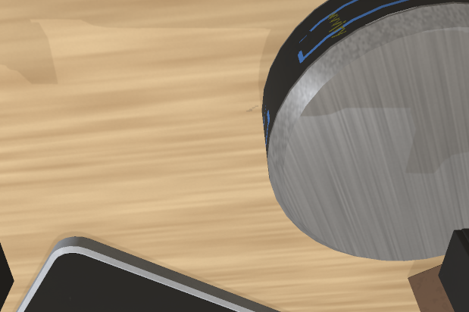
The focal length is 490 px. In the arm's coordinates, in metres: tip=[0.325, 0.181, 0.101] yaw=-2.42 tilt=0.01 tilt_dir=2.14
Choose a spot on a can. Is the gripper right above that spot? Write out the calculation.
Can: pixel (413, 116)
Spot straight below the gripper: (228, 106)
Error right in the picture: about 0.046 m
Error up in the picture: about 0.018 m (measured parallel to the ground, though from here the point appears below the landing spot)
Picture right, in the arm's axes = (cos(yaw), sin(yaw)) = (cos(-2.42), sin(-2.42)) = (-0.751, -0.661)
Picture up, in the arm's axes = (-sin(yaw), cos(yaw)) = (0.661, -0.751)
Move = error right * picture right + error up * picture up = 0.046 * (-0.751, -0.661) + 0.018 * (0.661, -0.751) = (-0.023, -0.044) m
Goal = tip + move = (0.325, 0.181) + (-0.023, -0.044) = (0.302, 0.137) m
Distance to move = sqrt((-0.023)^2 + (-0.044)^2) = 0.050 m
Lined up (within 0.02 m)? 0.050 >= 0.02, so no
